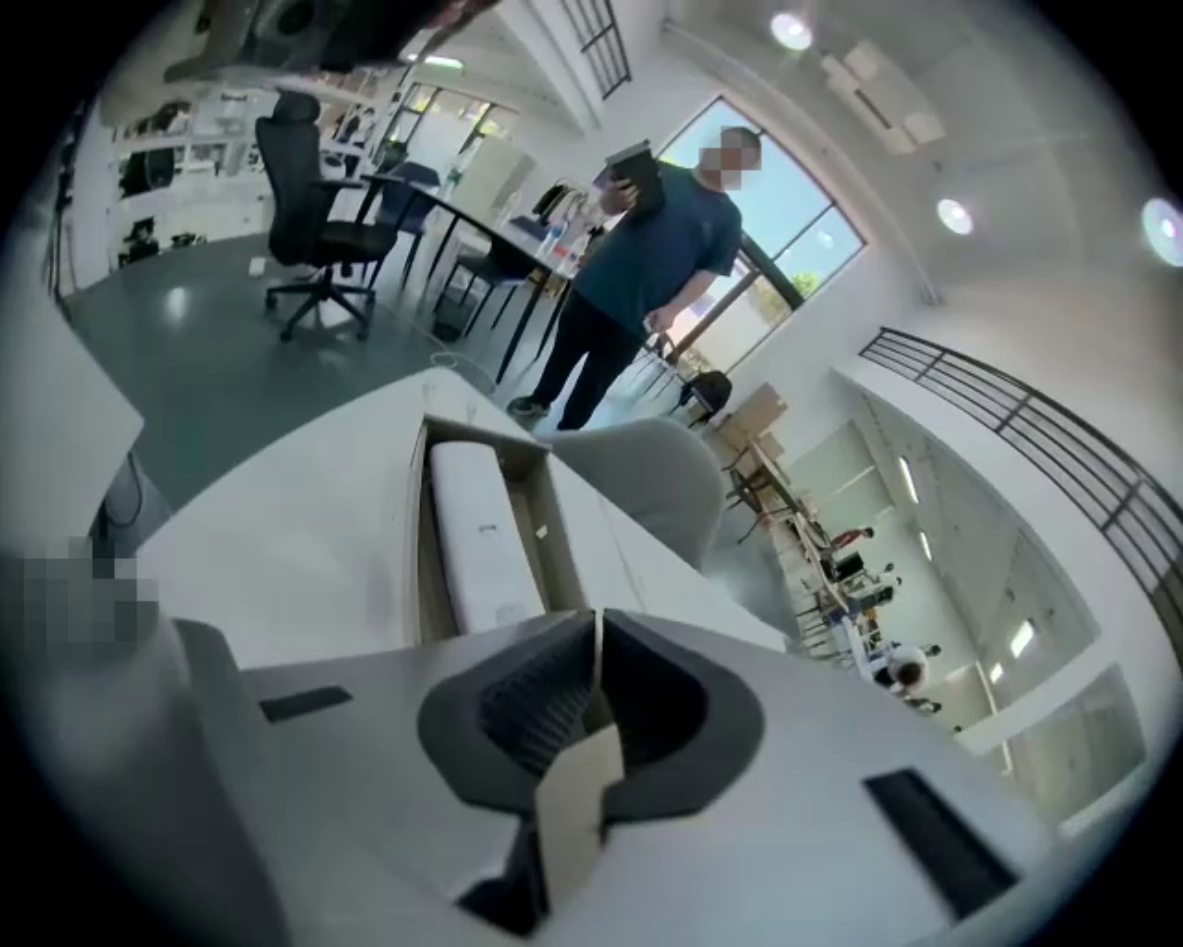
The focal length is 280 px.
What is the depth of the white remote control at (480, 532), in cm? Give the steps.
Real size ~ 4.1 cm
Opposite edges: (441, 543), (514, 523)
Size in the image = sqrt((514 - 441)**2 + (543 - 523)**2) = 76 px
Distance = focal length * real size / size in the image = 280 * 4.1 / 76 = 15.1 cm
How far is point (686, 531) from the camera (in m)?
0.555
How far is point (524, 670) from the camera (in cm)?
6.4
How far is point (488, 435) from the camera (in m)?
0.193
